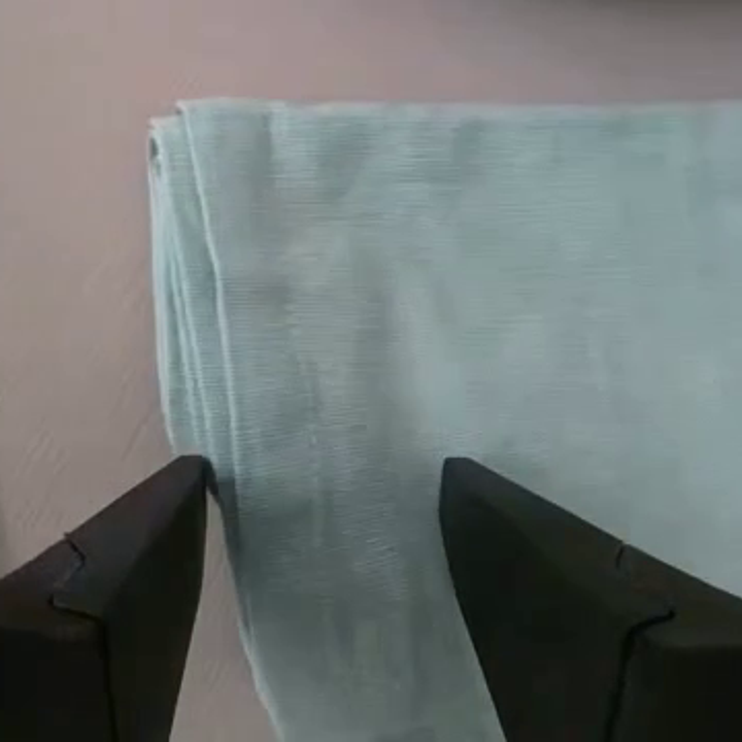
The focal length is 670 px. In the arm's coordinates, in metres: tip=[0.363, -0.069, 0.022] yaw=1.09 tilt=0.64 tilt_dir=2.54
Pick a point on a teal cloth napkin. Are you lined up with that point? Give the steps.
Teal cloth napkin: at (590, 297)
Spot straight below the gripper: (323, 500)
Gap right in the picture ≈ 0.055 m
Gap up in the picture ≈ 0.040 m
Picture right, in the arm's axes = (cos(yaw), sin(yaw)) = (cos(1.09), sin(1.09)) = (0.462, 0.887)
Picture up, in the arm's axes = (-sin(yaw), cos(yaw)) = (-0.887, 0.462)
Move = gap right * picture right + gap up * picture up = 0.055 * (0.462, 0.887) + 0.040 * (-0.887, 0.462) = (-0.010, 0.067) m
Goal = tip + move = (0.363, -0.069) + (-0.010, 0.067) = (0.353, -0.002) m
Distance to move = sqrt((-0.010)^2 + 0.067^2) = 0.068 m
Lined up (within 0.02 m)? 0.068 >= 0.02, so no
